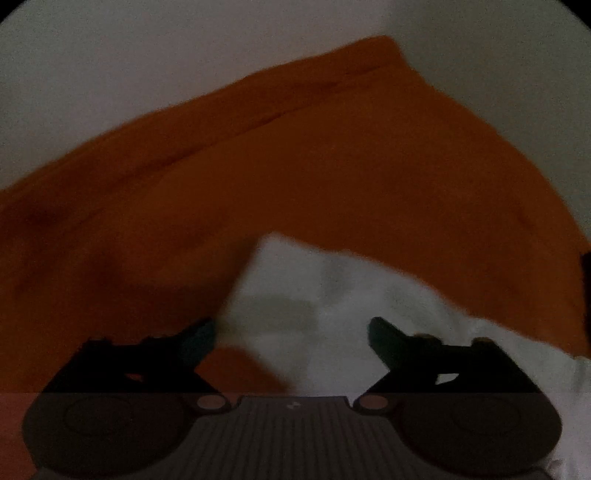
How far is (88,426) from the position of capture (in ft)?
0.137

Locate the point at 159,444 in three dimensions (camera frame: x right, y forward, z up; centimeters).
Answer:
(-2.7, 4.3, -3.7)

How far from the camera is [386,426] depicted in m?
0.051

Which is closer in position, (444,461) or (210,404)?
(444,461)

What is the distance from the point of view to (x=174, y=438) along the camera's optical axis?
46 millimetres

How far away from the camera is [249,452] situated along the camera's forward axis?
0.148 ft

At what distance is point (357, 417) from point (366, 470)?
16mm

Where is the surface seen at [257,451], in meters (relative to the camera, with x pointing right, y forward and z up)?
(-0.007, 0.045, -0.037)

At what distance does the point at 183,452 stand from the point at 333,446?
0.030 meters

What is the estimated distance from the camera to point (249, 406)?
0.060 meters

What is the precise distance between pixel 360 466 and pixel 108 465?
0.159 ft

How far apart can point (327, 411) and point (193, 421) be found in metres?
0.031

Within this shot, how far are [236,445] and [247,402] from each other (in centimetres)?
1.5

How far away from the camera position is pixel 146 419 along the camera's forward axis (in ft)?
0.163

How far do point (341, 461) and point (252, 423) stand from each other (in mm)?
22

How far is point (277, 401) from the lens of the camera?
0.205 feet

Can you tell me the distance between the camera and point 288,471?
0.040 m

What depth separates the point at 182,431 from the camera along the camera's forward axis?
48mm

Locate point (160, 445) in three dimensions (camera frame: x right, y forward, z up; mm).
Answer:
(-27, 43, -37)
